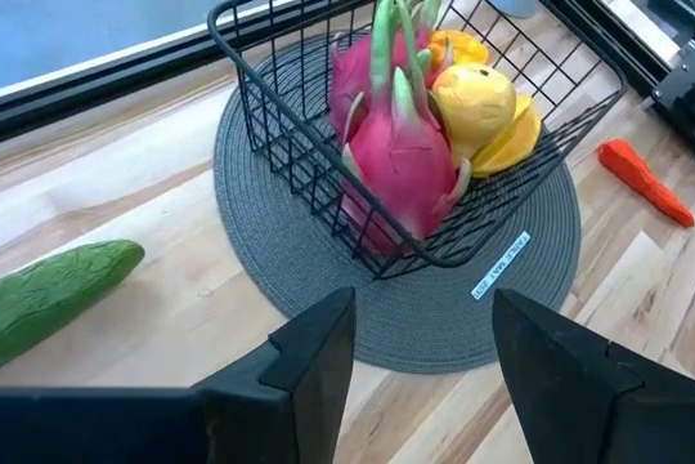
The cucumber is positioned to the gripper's left.
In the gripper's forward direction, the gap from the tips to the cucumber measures 0.120 m.
